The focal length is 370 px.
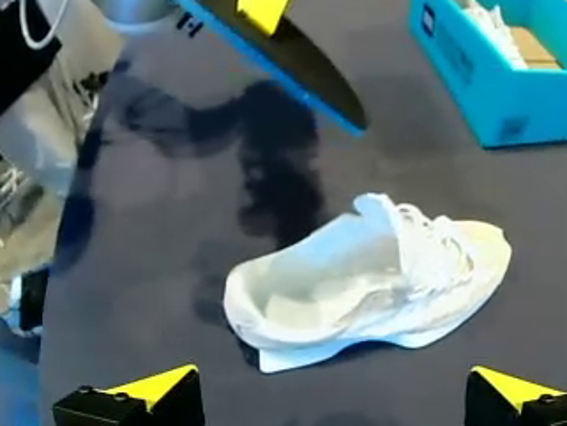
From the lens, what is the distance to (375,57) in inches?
24.20

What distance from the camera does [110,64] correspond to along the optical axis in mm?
2022

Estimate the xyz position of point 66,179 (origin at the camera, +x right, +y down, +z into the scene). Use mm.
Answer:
(-699, -116, 1044)

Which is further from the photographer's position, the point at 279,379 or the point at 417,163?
the point at 417,163

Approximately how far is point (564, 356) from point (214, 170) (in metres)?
0.50

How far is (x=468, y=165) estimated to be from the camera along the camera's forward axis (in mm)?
454

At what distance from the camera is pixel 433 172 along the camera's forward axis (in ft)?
1.50

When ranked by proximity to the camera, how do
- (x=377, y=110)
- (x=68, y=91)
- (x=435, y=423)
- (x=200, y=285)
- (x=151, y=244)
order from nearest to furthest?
(x=435, y=423)
(x=200, y=285)
(x=151, y=244)
(x=377, y=110)
(x=68, y=91)

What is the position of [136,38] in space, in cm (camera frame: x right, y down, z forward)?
(-38.4, -44.4, 82.3)

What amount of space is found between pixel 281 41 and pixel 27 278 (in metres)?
1.17

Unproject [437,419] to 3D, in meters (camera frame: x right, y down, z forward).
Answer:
(0.143, 0.198, 0.294)

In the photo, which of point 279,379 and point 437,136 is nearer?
point 279,379

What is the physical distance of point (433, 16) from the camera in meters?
0.53

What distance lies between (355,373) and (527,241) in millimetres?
261

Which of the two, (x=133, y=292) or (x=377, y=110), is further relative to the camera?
(x=377, y=110)

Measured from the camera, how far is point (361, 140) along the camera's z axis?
0.50 m

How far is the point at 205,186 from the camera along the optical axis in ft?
1.64

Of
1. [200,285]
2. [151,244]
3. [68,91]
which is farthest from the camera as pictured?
[68,91]

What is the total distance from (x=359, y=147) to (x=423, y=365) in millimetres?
296

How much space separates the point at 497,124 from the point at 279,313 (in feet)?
1.21

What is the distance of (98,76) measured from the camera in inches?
80.27

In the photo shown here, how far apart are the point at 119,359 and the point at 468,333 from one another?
391 millimetres

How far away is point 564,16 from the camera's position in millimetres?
498
